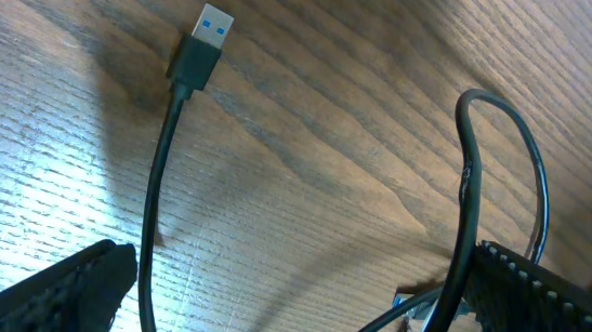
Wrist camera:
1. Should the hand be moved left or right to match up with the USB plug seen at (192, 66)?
left
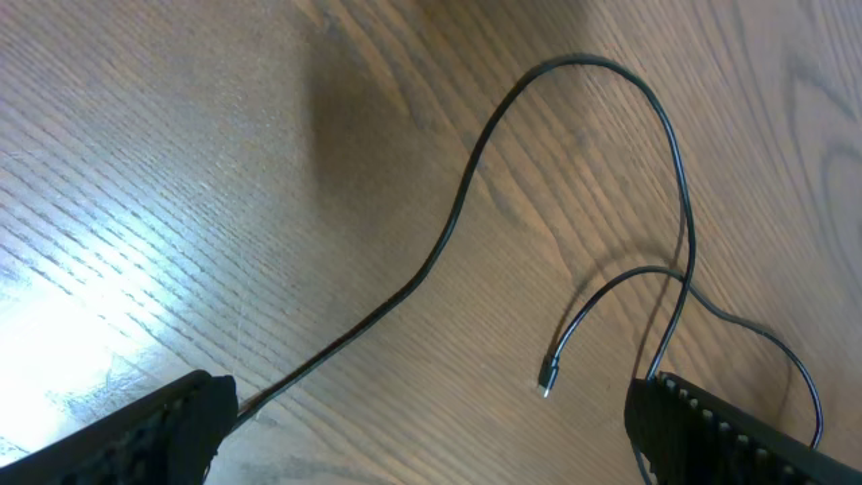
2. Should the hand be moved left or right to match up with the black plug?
right
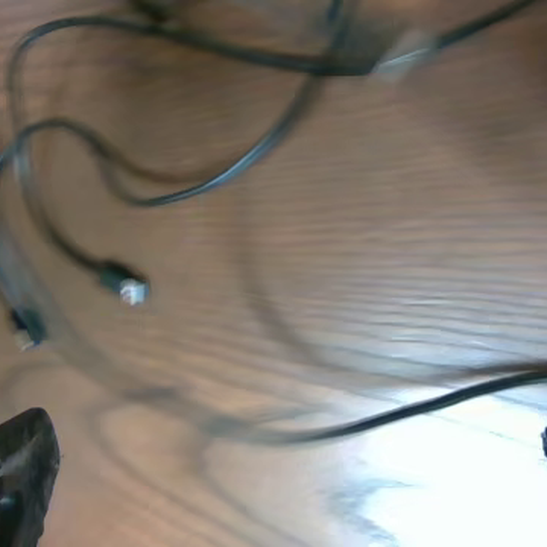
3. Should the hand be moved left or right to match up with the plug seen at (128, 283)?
left
